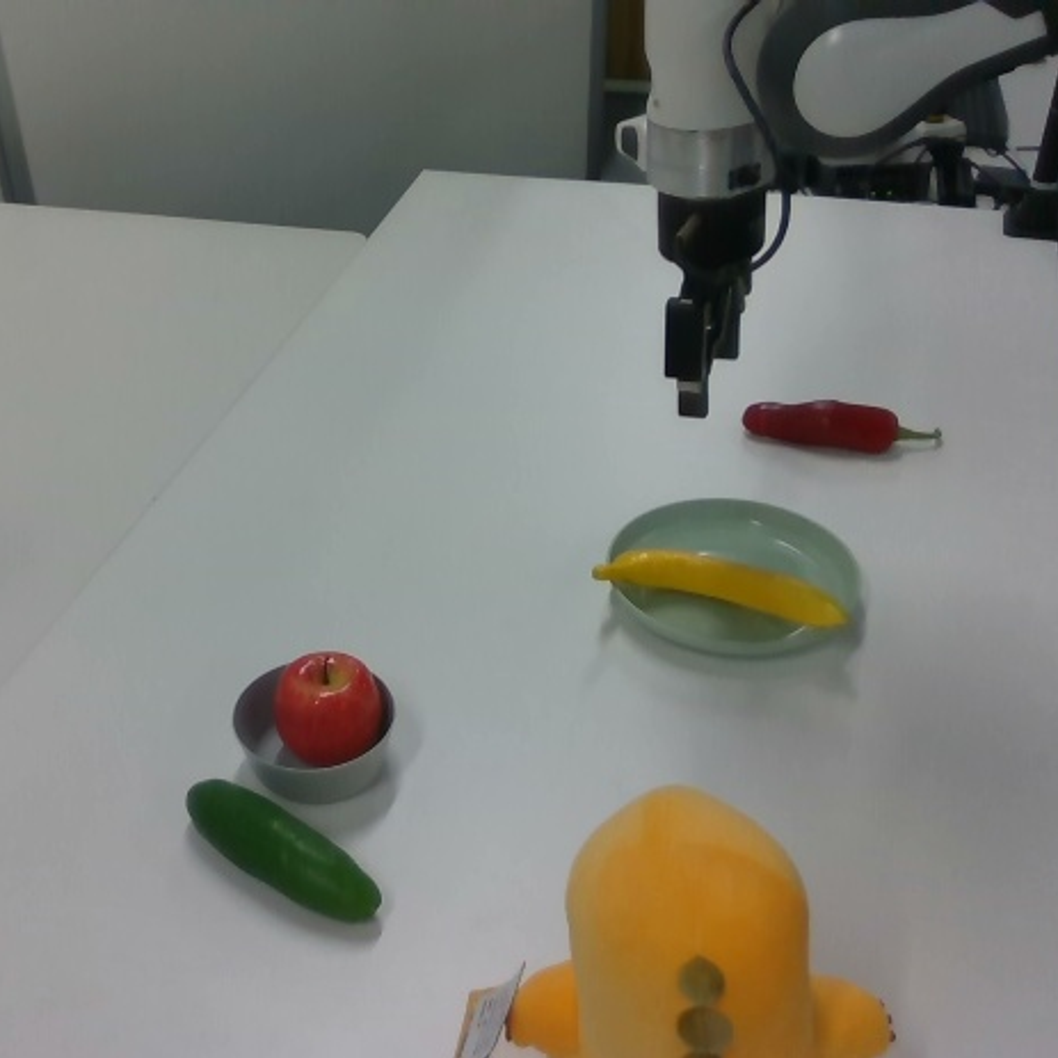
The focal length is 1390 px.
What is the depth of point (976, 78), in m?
0.79
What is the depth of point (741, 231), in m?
0.97
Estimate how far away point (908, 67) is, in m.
0.79
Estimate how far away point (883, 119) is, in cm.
80.8
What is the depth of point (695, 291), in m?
1.00
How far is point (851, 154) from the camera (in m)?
0.84
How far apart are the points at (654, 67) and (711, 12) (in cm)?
5.6
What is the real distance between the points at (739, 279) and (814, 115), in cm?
22.2
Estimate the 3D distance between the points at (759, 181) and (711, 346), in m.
0.12
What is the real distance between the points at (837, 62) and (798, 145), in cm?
6.4
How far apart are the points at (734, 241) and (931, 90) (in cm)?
19.2
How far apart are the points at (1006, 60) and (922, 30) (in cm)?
5.2
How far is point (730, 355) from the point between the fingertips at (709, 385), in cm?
4.3
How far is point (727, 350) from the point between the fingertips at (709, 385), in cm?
4.4
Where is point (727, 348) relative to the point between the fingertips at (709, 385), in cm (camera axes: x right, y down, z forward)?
2.0, -3.2, 2.3
